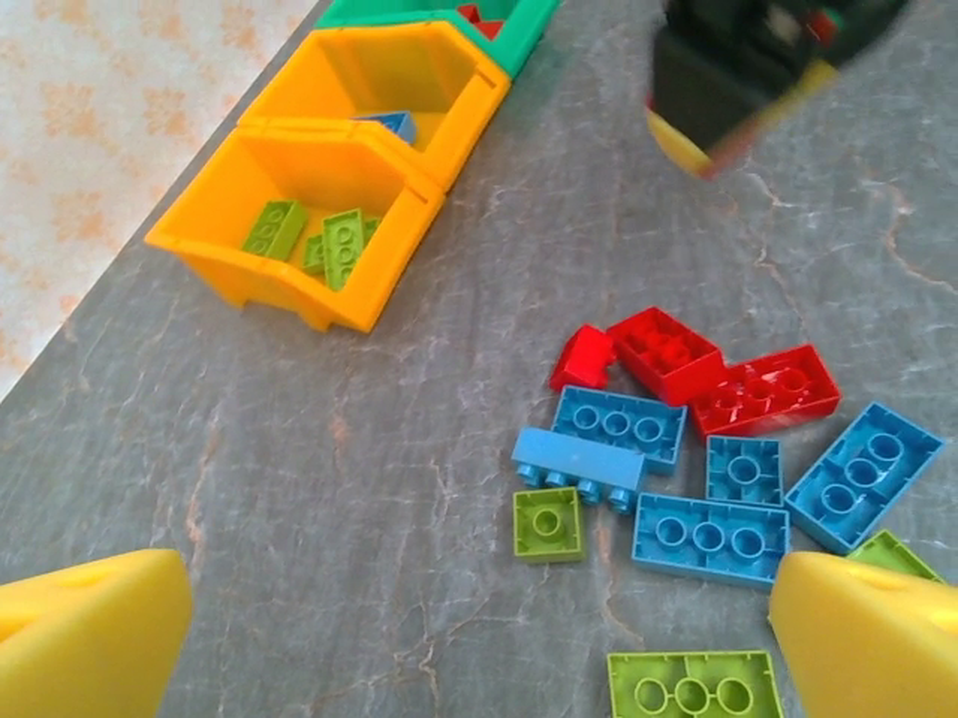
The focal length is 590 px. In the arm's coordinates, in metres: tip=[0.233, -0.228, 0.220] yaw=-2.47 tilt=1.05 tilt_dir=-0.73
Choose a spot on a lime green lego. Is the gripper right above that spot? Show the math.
Lime green lego: at (547, 516)
Going straight down, the gripper lands at: (613, 676)
Error right in the image ~ -0.024 m
Error up in the image ~ 0.071 m
Image right, in the arm's axes = (cos(yaw), sin(yaw)) = (cos(-2.47), sin(-2.47)) = (-0.783, -0.622)
Image up, in the arm's axes = (-sin(yaw), cos(yaw)) = (0.622, -0.783)
Move = error right * image right + error up * image up = -0.024 * (-0.783, -0.622) + 0.071 * (0.622, -0.783) = (0.063, -0.041) m
Target = tip + move = (0.233, -0.228) + (0.063, -0.041) = (0.296, -0.269) m
Length of the move = sqrt(0.063**2 + (-0.041)**2) = 0.075 m
Lined up (within 0.02 m)? 0.075 >= 0.02, so no
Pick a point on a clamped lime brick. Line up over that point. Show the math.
Clamped lime brick: at (274, 235)
Going straight down, the gripper lands at: (613, 676)
Error right in the image ~ -0.224 m
Error up in the image ~ 0.316 m
Image right, in the arm's axes = (cos(yaw), sin(yaw)) = (cos(-2.47), sin(-2.47)) = (-0.783, -0.622)
Image up, in the arm's axes = (-sin(yaw), cos(yaw)) = (0.622, -0.783)
Move = error right * image right + error up * image up = -0.224 * (-0.783, -0.622) + 0.316 * (0.622, -0.783) = (0.372, -0.108) m
Target = tip + move = (0.233, -0.228) + (0.372, -0.108) = (0.605, -0.336) m
Length of the move = sqrt(0.372**2 + (-0.108)**2) = 0.387 m
Lined up before the move (within 0.02 m)? 0.387 >= 0.02, so no
